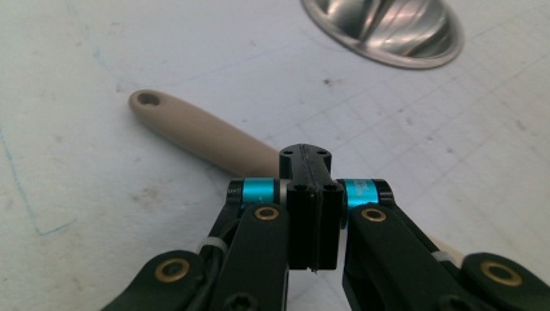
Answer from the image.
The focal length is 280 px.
Prompt: Tell me how far into the scene point (108, 244) sits, measured from the camera. Reply in plain English.
Response: I'd estimate 11.5 centimetres.

Prompt: Between point (489, 162) and point (382, 191), what's closest to the camera? Reply in plain English.
Response: It's point (382, 191).

Prompt: How far back from the lens is point (520, 88)? Reply in plain English.
Response: Approximately 22.6 centimetres.

Prompt: Quick check: how far is point (258, 184) from point (522, 134)? Reply in plain English.
Response: Somewhere around 21.7 centimetres.

Prompt: How far away from the viewer does point (445, 48) sit? Reply in plain English.
Response: 22.9 centimetres, roughly.

Prompt: how far away is point (258, 184) from the camera in this shot
Reply in plain English.
Response: About 7.9 centimetres.

